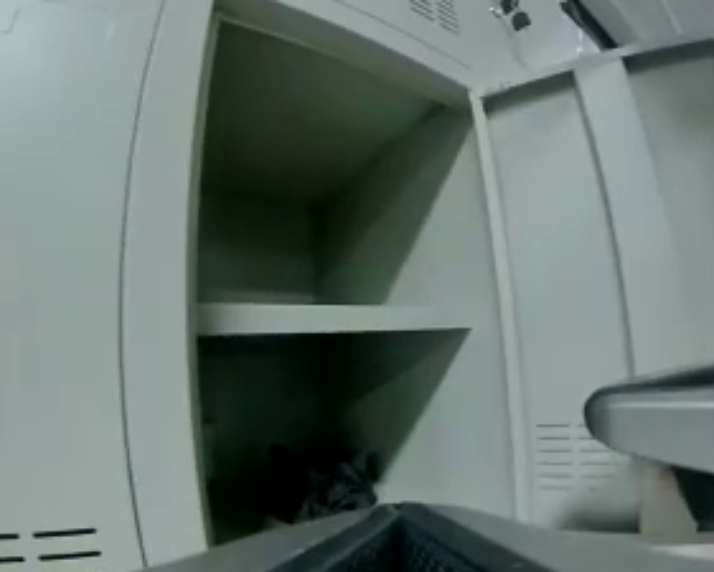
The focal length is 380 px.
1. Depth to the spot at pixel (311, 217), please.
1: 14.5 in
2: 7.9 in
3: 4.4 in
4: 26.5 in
4
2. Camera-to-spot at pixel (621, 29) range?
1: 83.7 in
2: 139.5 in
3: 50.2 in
2
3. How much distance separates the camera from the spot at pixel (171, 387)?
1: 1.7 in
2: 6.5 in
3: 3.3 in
2
